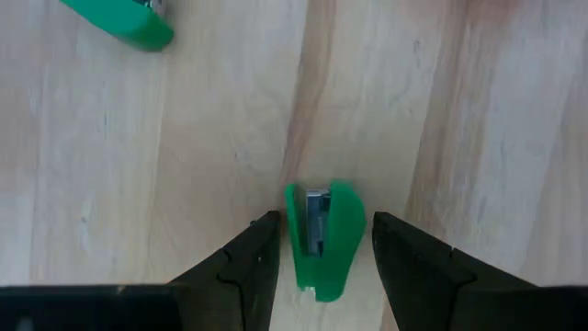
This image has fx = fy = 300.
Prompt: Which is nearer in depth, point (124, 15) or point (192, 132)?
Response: point (124, 15)

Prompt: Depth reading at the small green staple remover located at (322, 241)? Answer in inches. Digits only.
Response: 3.9

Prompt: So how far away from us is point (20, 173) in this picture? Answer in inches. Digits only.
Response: 4.6

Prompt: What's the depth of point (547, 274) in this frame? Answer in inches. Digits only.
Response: 4.3

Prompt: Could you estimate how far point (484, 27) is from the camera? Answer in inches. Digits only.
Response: 4.0

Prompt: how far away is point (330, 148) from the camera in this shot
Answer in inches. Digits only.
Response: 4.3

